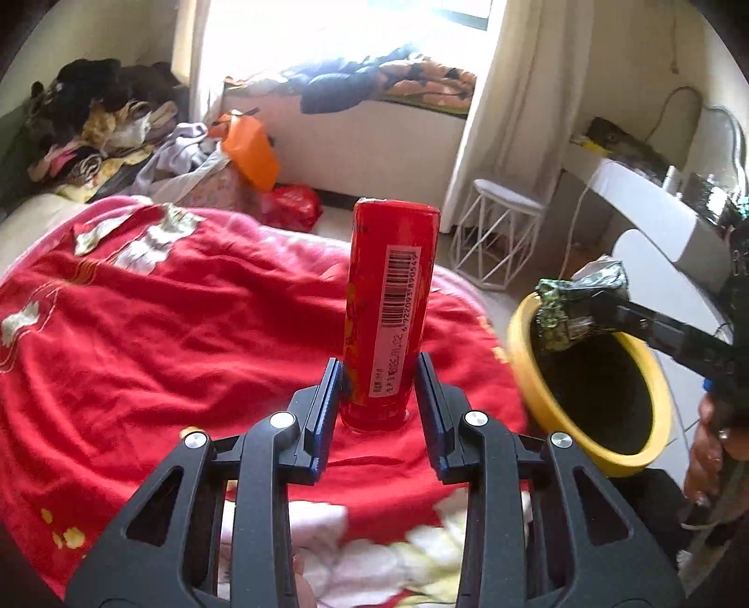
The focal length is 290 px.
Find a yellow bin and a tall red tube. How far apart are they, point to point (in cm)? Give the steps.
Yellow bin: at (520, 355), depth ≈ 24.7 cm
Tall red tube: at (388, 304), depth ≈ 9.2 cm
Gap across the image ≈ 14.5 cm
Depth gap = 24.7 - 9.2 = 15.5 cm
Distance = sqrt(gap across the image^2 + depth gap^2) = sqrt(14.5^2 + 15.5^2) = 21.2 cm
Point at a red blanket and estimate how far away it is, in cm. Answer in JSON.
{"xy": [164, 327], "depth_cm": 21.7}
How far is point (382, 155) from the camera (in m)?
1.353
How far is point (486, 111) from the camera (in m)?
0.935
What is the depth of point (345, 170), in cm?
144.9
